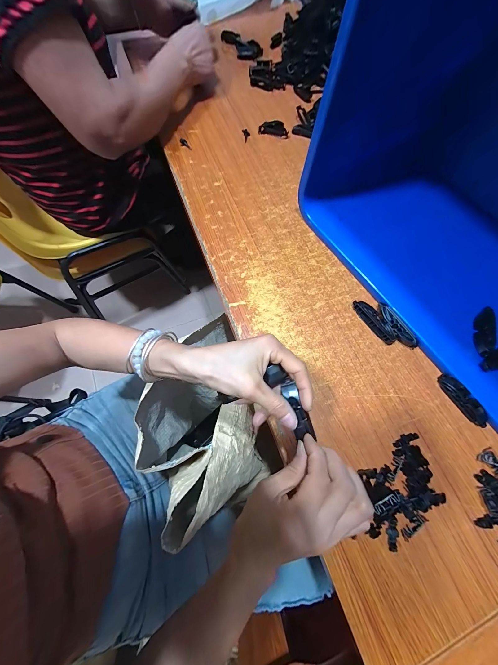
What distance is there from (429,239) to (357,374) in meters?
0.38

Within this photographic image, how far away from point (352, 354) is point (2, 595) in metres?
0.41

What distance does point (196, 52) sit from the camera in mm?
472

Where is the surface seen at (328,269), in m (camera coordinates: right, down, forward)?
(0.138, -0.108, 0.411)

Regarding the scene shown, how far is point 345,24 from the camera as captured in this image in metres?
0.24

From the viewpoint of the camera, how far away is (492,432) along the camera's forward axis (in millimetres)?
324

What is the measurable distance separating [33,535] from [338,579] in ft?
1.05

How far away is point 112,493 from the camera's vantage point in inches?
12.11

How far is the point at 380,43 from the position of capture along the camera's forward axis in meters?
0.26

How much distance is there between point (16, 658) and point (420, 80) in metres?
0.70

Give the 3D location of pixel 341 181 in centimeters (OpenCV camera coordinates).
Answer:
(16.1, -26.0, 41.6)

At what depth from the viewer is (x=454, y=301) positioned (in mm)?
525

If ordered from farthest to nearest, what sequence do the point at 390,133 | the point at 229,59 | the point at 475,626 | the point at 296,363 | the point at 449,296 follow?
the point at 229,59
the point at 449,296
the point at 390,133
the point at 475,626
the point at 296,363

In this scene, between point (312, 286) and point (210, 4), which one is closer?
point (312, 286)

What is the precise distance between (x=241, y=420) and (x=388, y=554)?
9.16 inches

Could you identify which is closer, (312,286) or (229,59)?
(312,286)

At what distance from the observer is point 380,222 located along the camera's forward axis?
494 millimetres

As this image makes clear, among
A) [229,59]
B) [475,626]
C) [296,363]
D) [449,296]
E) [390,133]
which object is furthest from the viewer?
[229,59]

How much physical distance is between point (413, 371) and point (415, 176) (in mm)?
369

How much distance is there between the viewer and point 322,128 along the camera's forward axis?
325 mm

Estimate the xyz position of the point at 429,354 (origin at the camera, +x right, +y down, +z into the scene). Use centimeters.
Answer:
(27.4, 3.3, 35.7)

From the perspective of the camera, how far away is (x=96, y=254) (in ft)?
2.20

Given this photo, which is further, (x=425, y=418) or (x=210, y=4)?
(x=210, y=4)
